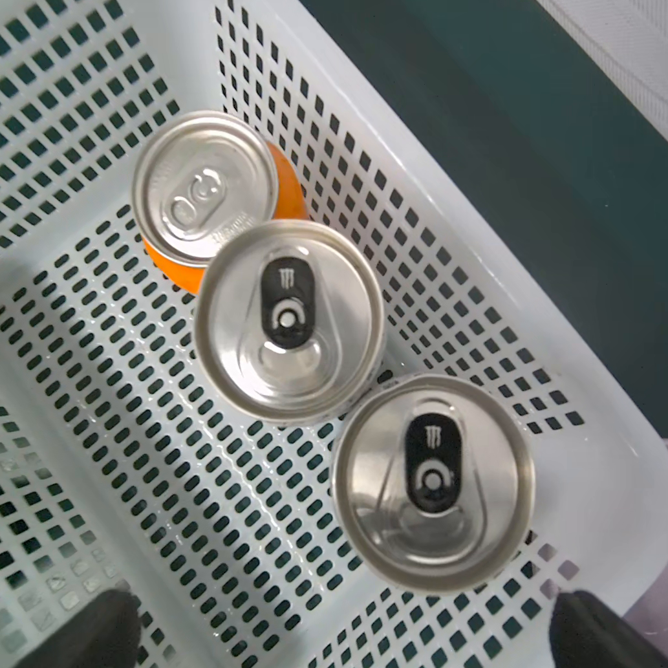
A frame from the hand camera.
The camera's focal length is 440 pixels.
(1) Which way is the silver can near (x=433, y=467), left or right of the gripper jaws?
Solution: right
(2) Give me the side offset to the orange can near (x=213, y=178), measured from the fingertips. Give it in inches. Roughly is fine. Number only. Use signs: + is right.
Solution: -2
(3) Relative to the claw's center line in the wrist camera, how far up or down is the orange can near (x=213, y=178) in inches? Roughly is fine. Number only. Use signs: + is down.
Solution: -3
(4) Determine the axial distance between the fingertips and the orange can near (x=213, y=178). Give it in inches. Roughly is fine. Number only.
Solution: 4
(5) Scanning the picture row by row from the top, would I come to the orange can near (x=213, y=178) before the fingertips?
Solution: yes
